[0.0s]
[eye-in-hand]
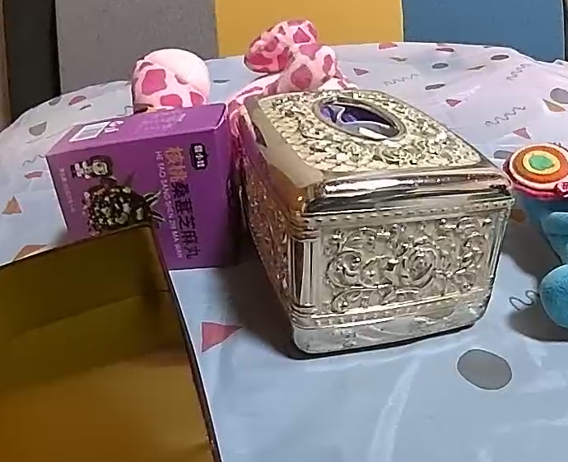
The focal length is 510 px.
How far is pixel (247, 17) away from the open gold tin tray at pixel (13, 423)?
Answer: 91.8 cm.
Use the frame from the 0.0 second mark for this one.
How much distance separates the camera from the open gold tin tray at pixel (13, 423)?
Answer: 23.8 cm.
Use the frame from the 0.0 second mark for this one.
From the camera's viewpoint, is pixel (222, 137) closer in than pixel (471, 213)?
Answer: No.
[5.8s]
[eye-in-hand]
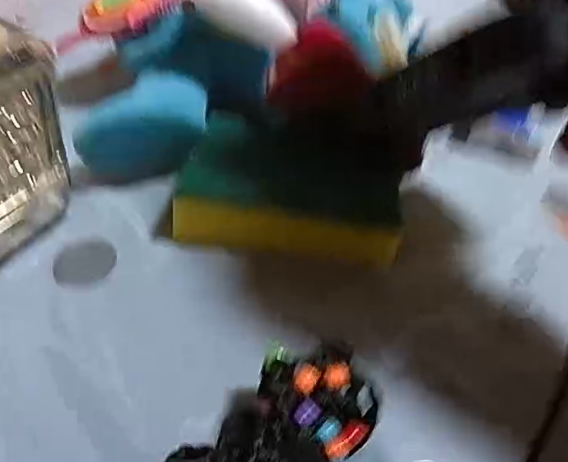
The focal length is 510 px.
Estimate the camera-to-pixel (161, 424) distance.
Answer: 16.6 cm.
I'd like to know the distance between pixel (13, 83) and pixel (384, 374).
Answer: 18.8 cm.
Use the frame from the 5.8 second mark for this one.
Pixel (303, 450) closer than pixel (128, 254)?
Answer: Yes.
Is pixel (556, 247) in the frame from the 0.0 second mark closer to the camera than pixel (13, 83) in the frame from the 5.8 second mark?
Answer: No.
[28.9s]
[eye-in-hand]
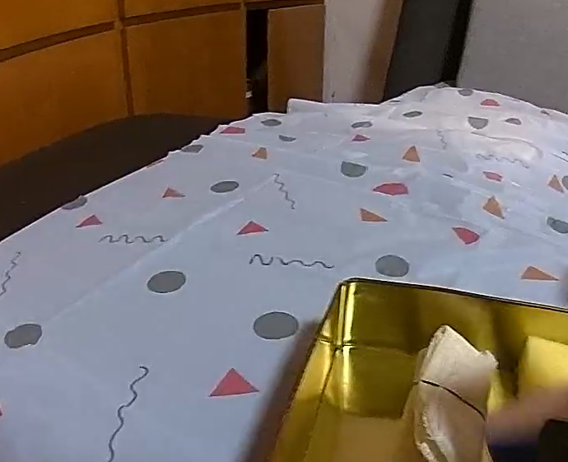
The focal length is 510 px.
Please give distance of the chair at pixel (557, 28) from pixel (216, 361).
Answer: 99.9 cm.
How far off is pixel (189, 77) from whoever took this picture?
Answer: 106.5 cm.
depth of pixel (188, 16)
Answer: 101.1 cm.
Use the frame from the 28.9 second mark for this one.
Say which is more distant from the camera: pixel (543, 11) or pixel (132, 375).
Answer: Pixel (543, 11).
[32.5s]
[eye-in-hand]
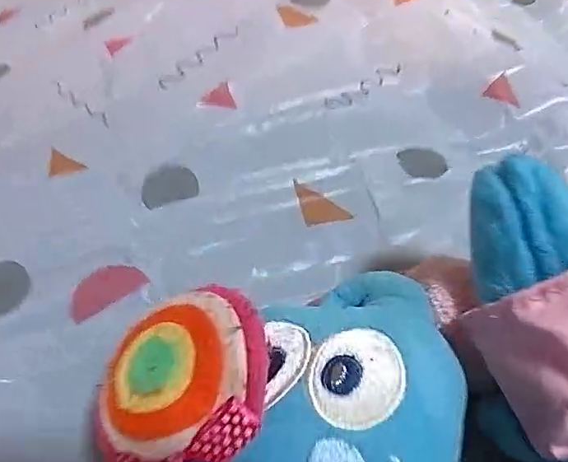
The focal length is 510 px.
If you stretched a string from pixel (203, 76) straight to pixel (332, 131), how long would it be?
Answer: 9.7 cm.
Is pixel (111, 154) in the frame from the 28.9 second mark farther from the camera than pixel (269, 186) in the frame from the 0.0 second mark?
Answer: Yes.
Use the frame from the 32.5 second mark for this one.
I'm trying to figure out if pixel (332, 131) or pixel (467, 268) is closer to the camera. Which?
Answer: Pixel (467, 268).
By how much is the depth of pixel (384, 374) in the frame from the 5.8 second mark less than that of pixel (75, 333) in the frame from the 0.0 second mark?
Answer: 11.0 cm.
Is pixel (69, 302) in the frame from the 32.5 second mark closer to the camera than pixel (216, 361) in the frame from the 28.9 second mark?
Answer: Yes.
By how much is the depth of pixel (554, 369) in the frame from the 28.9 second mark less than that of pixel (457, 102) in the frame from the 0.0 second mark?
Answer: 39.9 cm.
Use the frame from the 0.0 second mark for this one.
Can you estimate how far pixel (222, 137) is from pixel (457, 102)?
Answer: 44.2 cm.
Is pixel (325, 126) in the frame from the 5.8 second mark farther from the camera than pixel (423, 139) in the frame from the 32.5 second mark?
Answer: No.
